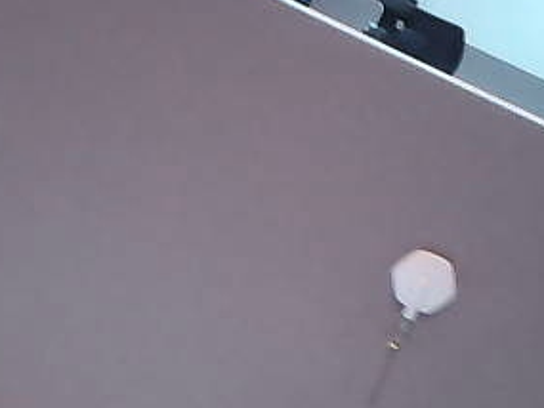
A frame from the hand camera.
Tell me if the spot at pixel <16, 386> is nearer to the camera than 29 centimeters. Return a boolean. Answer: false
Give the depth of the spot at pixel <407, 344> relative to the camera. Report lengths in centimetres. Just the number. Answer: 42.8
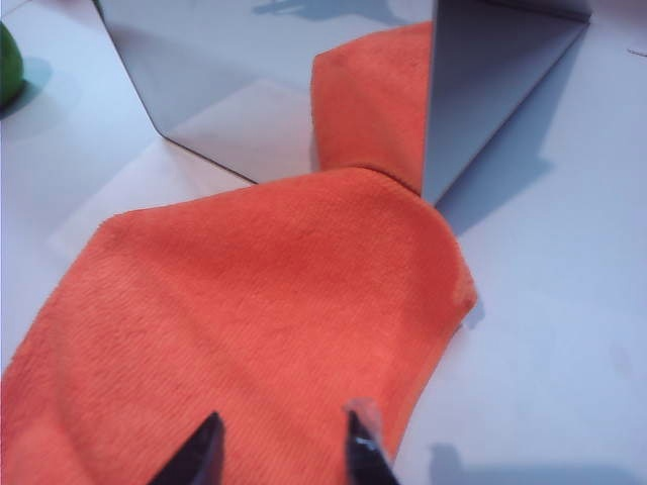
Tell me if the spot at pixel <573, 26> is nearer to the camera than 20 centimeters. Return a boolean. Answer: false
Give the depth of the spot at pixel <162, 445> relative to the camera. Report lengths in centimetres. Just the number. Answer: 14.6
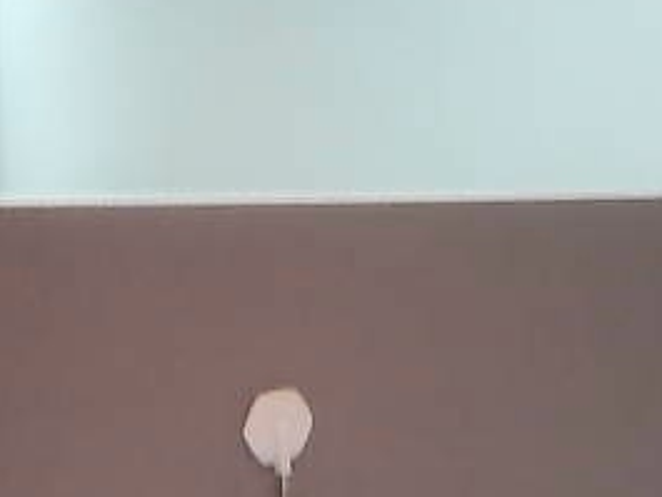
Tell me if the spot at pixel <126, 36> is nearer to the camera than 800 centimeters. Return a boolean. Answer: true
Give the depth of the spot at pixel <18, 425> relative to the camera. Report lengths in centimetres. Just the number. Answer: 39.2
